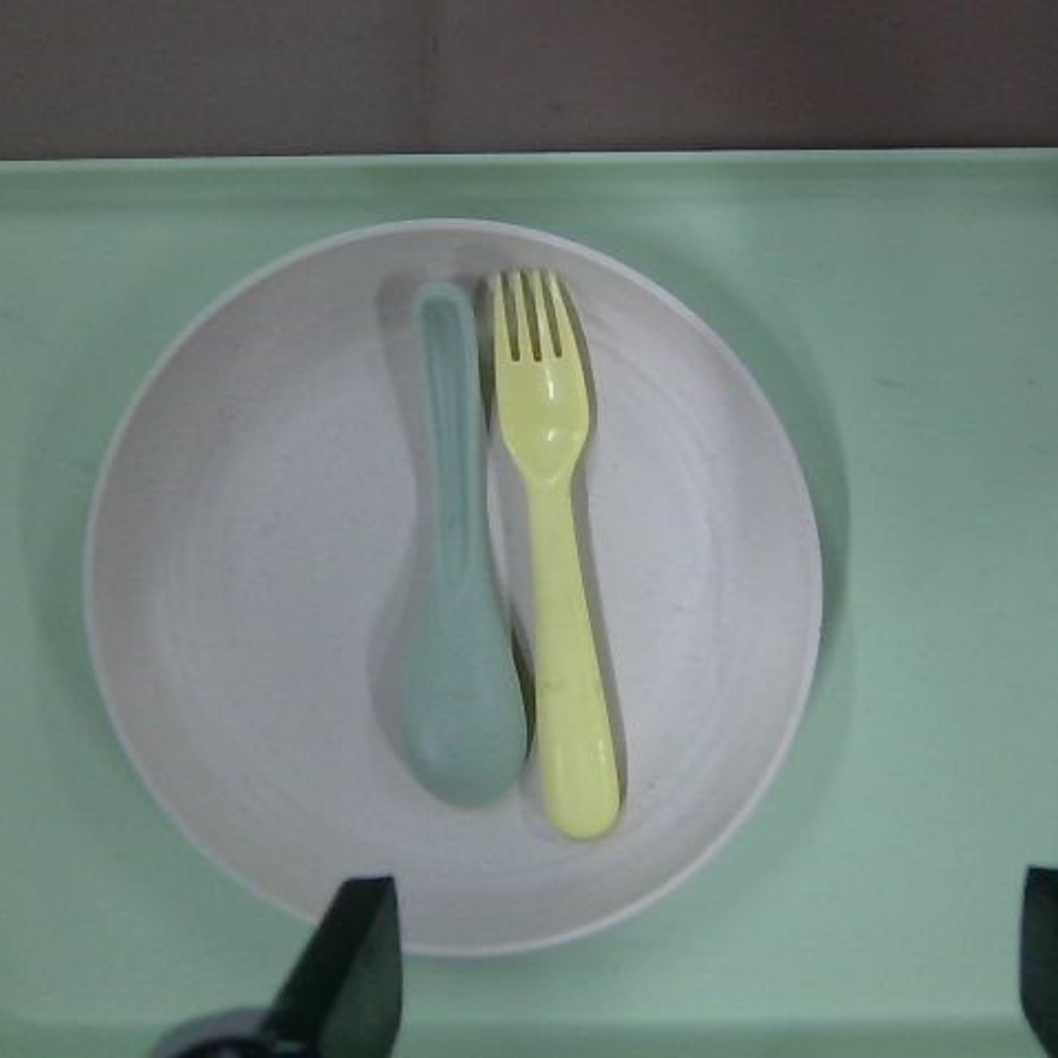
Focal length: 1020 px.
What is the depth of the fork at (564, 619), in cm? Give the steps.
Actual span ≈ 16.0 cm
Opposite edges: (530, 272), (586, 836)
Span in pixels = √((586 − 530)² + (836 − 272)²) = 567 px
Distance = focal length × actual span / span in pixels = 1020 × 16.0 / 567 = 28.8 cm
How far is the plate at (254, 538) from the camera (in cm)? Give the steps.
Actual span ≈ 19.9 cm
Opposite edges: (103, 472), (804, 696)
Span in pixels = √((804 − 103)² + (696 − 472)²) = 736 px
Distance = focal length × actual span / span in pixels = 1020 × 19.9 / 736 = 27.6 cm
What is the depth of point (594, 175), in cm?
28.6
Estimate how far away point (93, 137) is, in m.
0.284
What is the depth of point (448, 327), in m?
0.283
